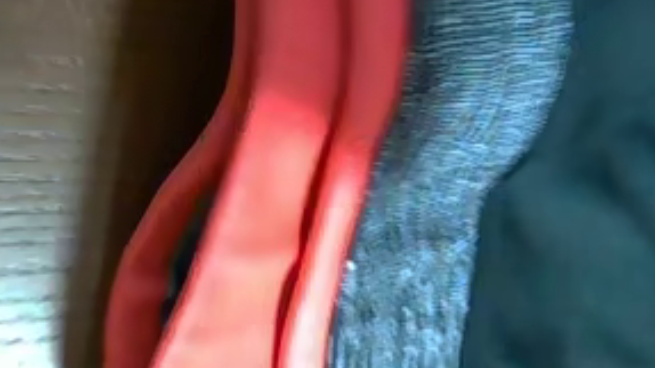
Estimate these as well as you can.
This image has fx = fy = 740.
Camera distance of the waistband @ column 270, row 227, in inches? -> 4.7 inches
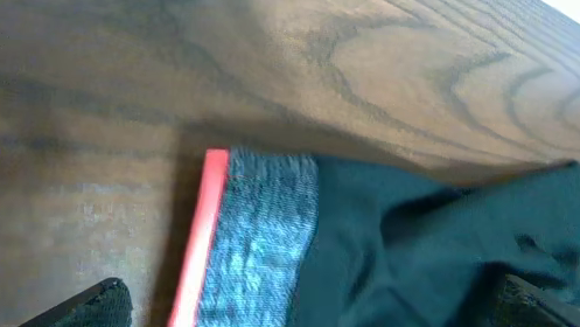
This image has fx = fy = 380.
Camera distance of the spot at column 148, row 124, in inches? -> 5.8 inches
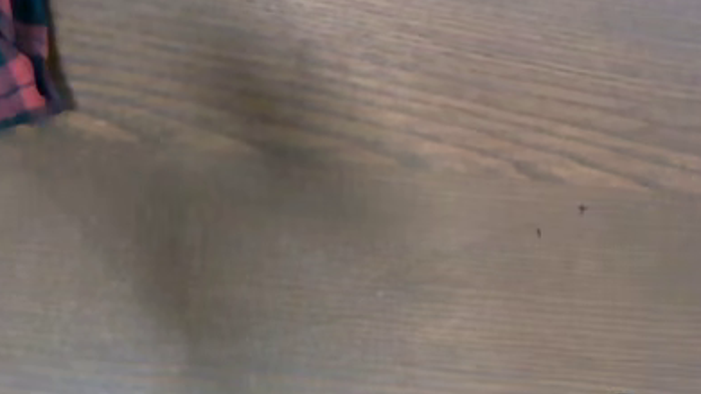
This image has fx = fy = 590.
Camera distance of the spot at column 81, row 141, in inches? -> 13.1 inches
